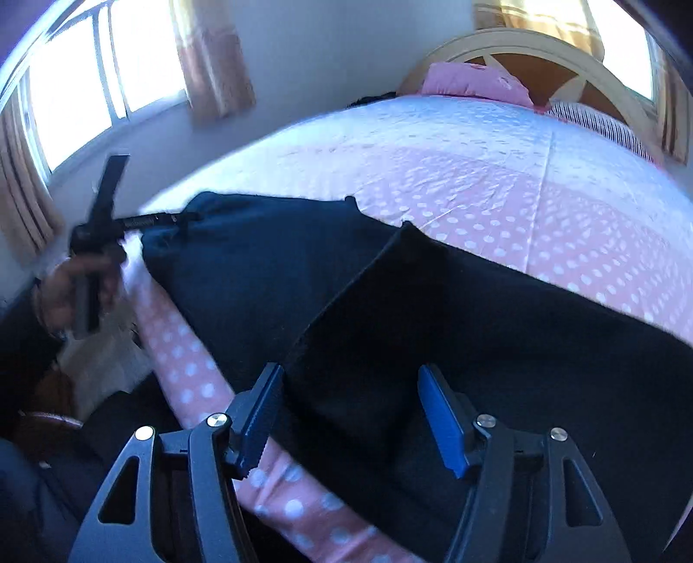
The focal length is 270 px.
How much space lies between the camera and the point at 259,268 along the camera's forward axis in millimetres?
197

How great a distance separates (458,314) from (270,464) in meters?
0.123

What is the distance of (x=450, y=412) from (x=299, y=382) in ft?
0.231

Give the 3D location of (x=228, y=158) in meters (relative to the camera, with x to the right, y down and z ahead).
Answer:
(-0.313, -0.363, 0.570)

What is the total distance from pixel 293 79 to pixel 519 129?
1532mm

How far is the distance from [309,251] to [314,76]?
1.964 meters

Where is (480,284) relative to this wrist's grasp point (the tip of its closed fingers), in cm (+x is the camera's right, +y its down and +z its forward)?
(7.4, -4.4, 0.9)

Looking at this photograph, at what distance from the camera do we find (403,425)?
11.0 centimetres

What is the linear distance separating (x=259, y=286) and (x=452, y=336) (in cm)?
13.2

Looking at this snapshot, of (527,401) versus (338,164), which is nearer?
(527,401)

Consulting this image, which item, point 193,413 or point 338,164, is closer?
point 193,413

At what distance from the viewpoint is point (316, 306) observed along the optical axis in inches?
6.33

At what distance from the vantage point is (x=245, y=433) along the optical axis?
0.067 metres

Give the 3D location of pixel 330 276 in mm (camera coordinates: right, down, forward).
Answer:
(-12, -15, 176)

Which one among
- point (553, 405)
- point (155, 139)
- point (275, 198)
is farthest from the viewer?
point (155, 139)

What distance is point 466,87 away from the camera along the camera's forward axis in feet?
2.961

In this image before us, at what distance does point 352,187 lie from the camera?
0.289 meters

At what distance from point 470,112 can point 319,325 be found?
0.875 m

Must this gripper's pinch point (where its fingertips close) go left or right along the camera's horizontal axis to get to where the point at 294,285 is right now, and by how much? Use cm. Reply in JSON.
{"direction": "left", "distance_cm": 3.8}

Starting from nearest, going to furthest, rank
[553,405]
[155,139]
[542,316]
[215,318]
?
[553,405]
[542,316]
[215,318]
[155,139]

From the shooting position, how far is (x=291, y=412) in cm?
11.8

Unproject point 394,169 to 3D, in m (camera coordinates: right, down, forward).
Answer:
(0.058, -0.165, 0.310)

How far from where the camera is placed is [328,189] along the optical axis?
0.297 m

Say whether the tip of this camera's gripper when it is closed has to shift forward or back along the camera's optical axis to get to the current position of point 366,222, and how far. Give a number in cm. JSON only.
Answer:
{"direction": "forward", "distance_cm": 7.9}

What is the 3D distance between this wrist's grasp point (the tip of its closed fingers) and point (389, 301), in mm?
40

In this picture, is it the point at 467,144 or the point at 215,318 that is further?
the point at 467,144

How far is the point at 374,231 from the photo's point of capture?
0.199 metres
